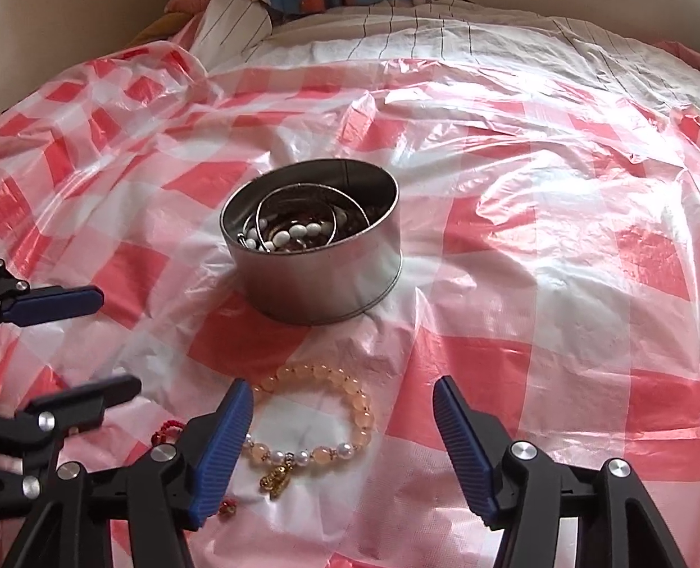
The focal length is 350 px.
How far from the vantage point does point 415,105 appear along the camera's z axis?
31.1cm

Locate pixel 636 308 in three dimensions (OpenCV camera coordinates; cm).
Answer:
(15.2, 1.1, 13.7)

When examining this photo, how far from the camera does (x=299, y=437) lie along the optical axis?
0.138 m

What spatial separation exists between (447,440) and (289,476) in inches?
2.79

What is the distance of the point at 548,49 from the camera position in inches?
18.36

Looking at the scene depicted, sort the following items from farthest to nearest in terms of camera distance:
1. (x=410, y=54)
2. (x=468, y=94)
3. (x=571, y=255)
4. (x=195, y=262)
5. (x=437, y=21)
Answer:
(x=437, y=21)
(x=410, y=54)
(x=468, y=94)
(x=195, y=262)
(x=571, y=255)

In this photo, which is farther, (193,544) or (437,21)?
(437,21)

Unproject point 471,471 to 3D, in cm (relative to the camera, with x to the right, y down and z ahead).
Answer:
(3.2, 4.8, 7.6)

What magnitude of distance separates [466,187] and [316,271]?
5.20 inches

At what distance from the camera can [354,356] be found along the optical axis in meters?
0.159

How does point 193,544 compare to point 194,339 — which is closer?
point 193,544

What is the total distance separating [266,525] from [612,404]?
0.523 ft

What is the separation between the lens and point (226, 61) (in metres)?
0.573

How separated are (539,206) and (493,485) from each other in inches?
7.29

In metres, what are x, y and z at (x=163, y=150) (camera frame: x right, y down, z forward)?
(-0.182, -0.133, 0.287)

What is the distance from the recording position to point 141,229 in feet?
0.703

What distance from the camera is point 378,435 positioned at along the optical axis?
134mm

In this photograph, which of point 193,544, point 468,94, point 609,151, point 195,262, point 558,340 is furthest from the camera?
point 468,94

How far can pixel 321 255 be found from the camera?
0.492 feet

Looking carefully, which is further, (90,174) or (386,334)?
(90,174)

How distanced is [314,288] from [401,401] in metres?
0.065

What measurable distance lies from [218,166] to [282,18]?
70.1 cm

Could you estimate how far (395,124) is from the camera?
0.294m
